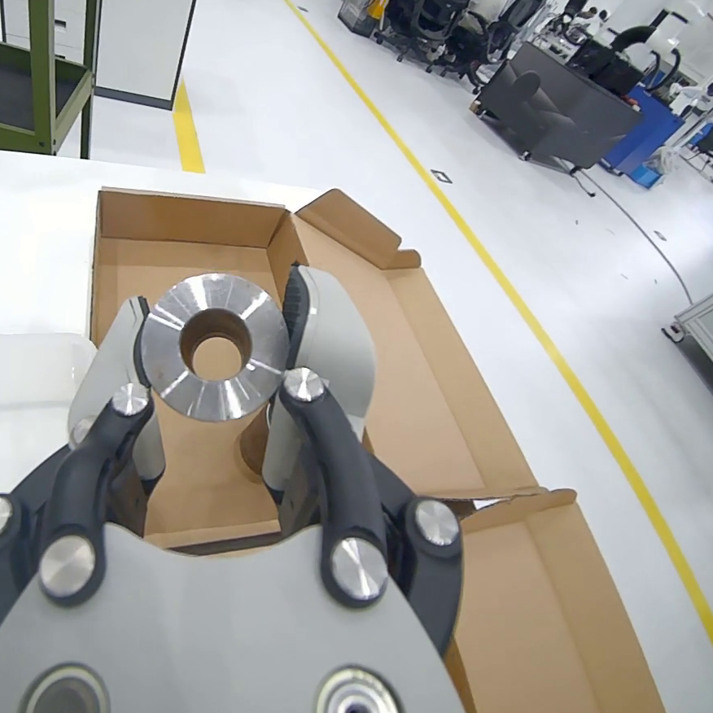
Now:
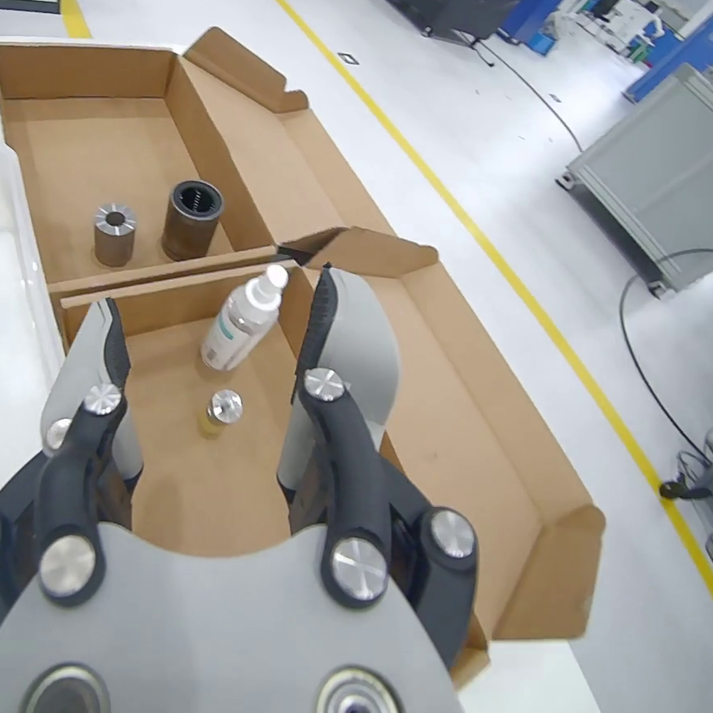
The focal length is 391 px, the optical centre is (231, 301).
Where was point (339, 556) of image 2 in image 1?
on the gripper
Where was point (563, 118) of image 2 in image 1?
[669, 258]
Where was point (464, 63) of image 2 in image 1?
[563, 191]
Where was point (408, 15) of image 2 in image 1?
[505, 138]
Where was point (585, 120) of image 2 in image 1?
[691, 260]
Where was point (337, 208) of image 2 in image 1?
[445, 401]
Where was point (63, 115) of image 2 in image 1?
[159, 261]
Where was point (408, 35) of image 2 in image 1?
[505, 158]
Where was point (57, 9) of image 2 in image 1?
[170, 106]
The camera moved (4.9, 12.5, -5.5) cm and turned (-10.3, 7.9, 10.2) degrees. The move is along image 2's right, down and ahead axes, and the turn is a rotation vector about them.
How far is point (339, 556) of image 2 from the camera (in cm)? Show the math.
In image 1: it moves with the camera, so can't triangulate
Depth ≈ 5.7 cm
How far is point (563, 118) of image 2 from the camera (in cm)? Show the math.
In image 1: (669, 258)
Lens distortion: too large to triangulate
Depth ≈ 319.4 cm
